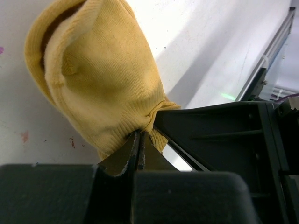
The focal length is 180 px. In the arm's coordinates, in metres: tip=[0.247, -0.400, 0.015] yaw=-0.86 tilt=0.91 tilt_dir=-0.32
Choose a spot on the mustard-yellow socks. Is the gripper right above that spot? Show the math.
Mustard-yellow socks: pixel (98, 79)
Spot straight below the gripper: (135, 131)
Offset right in the picture ≈ -0.034 m
Offset up in the picture ≈ 0.053 m
Picture right, in the arm's axes = (cos(yaw), sin(yaw)) = (cos(-0.86), sin(-0.86)) = (0.652, -0.758)
Picture up, in the arm's axes = (-sin(yaw), cos(yaw)) = (0.758, 0.652)
Move = offset right × picture right + offset up × picture up = -0.034 × (0.652, -0.758) + 0.053 × (0.758, 0.652) = (0.018, 0.060) m
Target = tip + move = (0.247, -0.400) + (0.018, 0.060) = (0.265, -0.340) m
Distance to move = √(0.018² + 0.060²) = 0.063 m
Lined up (within 0.02 m)? 0.063 ≥ 0.02, so no
